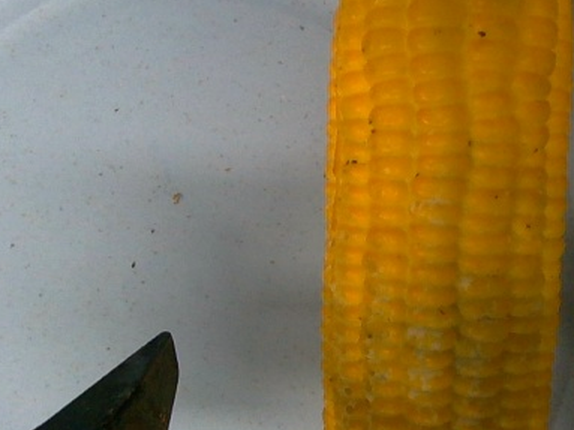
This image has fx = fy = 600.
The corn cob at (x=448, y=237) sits 2 cm from the gripper's fingertips.
